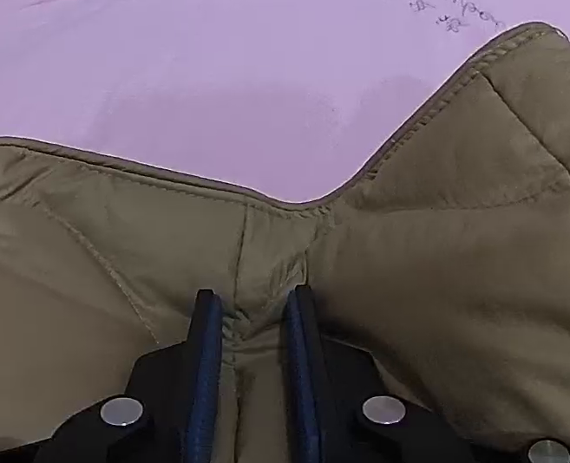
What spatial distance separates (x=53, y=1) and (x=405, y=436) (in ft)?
1.023

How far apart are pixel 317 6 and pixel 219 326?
0.177 m

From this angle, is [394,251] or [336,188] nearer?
[394,251]

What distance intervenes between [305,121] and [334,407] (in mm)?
132

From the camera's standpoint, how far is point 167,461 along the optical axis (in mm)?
72

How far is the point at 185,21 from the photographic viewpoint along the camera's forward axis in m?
0.246

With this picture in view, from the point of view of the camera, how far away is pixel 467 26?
210 millimetres

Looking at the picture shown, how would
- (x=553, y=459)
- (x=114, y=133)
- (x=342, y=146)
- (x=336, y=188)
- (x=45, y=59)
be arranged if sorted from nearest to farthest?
(x=553, y=459)
(x=336, y=188)
(x=342, y=146)
(x=114, y=133)
(x=45, y=59)

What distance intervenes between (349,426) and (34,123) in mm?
208

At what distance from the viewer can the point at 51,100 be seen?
23.3 cm

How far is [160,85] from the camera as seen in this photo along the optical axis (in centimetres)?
22.4

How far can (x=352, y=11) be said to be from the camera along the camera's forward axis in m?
0.228

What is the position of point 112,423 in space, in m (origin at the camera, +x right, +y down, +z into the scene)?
(-0.025, 0.029, 0.075)

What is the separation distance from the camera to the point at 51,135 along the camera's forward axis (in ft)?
0.718

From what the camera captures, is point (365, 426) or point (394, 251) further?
point (394, 251)

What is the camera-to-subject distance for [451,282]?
0.114m

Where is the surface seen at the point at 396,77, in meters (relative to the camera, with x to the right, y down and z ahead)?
(0.044, -0.059, 0.201)
